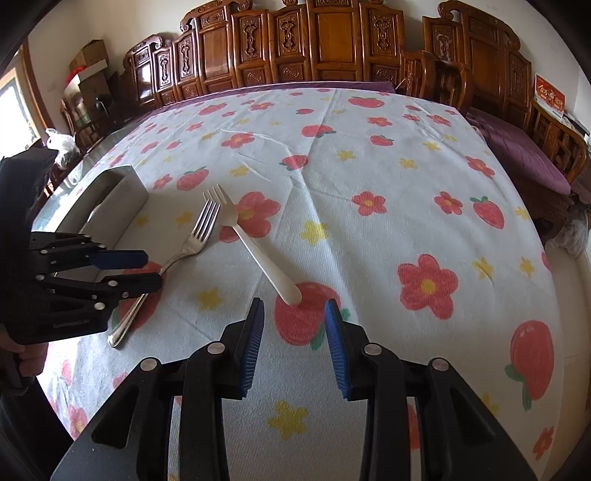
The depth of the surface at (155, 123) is 54.2 centimeters.
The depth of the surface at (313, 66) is 89.1 centimeters.
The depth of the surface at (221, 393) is 6.4 centimeters.
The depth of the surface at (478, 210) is 19.3 centimeters.
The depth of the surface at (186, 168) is 30.3 centimeters.
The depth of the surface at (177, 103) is 114.1 centimeters.
